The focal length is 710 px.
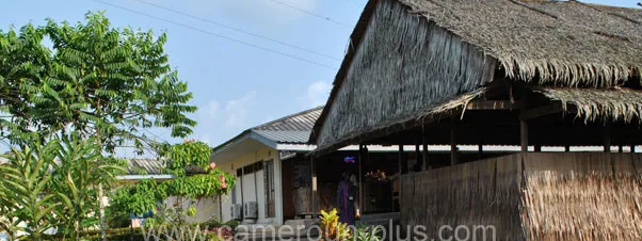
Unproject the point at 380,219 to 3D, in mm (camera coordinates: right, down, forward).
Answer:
(1360, 2268, 16510)

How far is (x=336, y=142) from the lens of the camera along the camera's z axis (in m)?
15.3

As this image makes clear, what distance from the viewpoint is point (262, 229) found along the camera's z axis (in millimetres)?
18356

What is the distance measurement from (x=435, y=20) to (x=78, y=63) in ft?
28.6

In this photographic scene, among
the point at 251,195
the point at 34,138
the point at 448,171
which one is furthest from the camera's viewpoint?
the point at 251,195

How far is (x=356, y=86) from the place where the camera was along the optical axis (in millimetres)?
16305

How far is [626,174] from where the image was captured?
10637 millimetres

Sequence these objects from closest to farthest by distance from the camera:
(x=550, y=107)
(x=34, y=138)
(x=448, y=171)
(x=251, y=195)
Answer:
(x=550, y=107), (x=448, y=171), (x=34, y=138), (x=251, y=195)

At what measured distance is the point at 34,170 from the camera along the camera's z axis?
10303 millimetres

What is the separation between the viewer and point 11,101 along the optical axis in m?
18.1

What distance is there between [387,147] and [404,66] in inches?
226

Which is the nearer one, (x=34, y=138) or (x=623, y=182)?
(x=623, y=182)

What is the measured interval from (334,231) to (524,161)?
11.9ft

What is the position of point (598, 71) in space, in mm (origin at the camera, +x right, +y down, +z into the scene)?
(4093, -716, 10602)

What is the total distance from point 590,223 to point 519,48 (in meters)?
2.74

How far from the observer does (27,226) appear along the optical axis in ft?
35.0

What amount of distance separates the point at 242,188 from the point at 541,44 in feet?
52.6

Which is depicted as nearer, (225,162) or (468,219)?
(468,219)

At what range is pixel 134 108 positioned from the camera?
676 inches

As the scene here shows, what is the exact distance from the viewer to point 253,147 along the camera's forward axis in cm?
2240

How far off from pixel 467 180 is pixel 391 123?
1.67m

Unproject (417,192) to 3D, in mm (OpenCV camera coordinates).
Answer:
(1829, 1365, 13619)

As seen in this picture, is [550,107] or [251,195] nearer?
[550,107]
